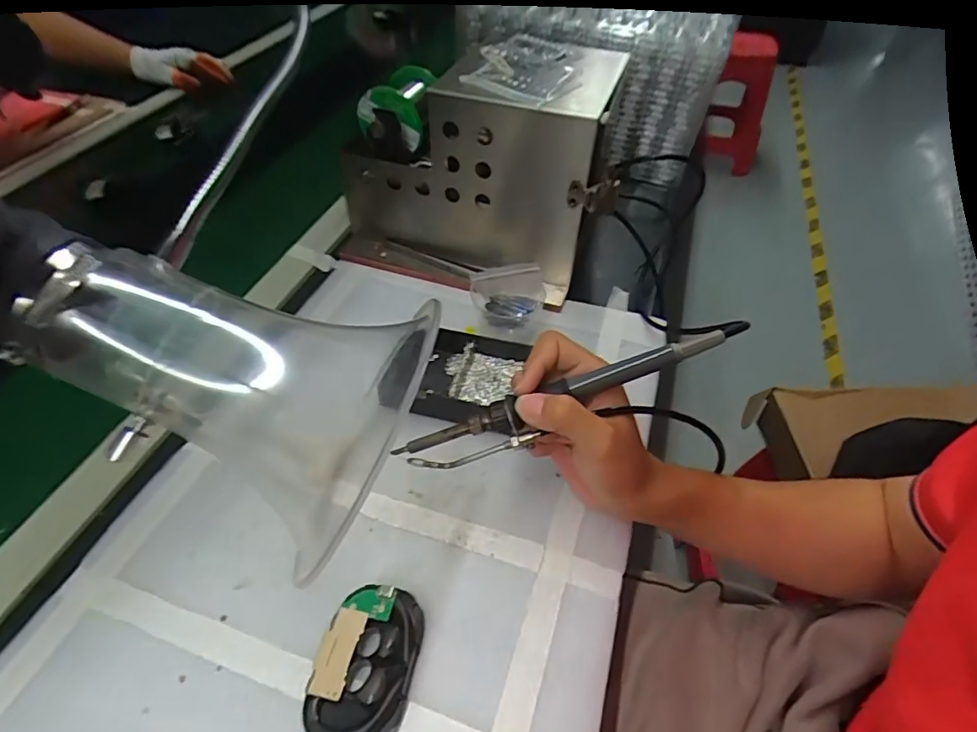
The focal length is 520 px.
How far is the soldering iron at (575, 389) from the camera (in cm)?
31.8
